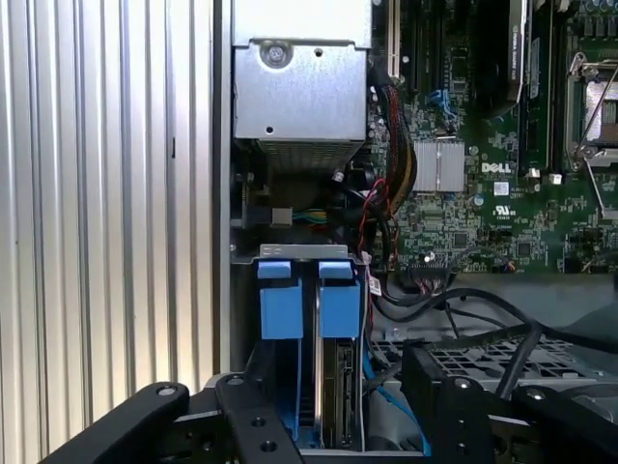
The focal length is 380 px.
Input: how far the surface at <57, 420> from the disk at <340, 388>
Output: Just about 0.296 m.
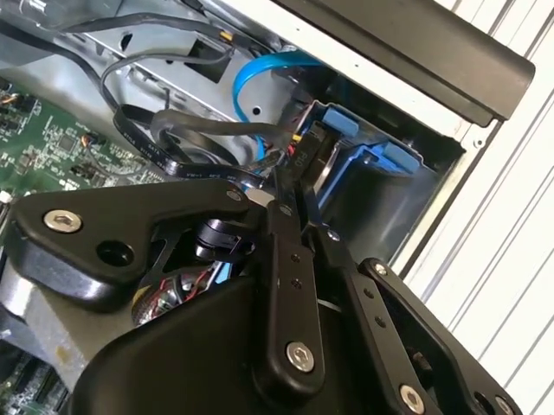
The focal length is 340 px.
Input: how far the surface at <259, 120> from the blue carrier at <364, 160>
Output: Just about 0.069 m.
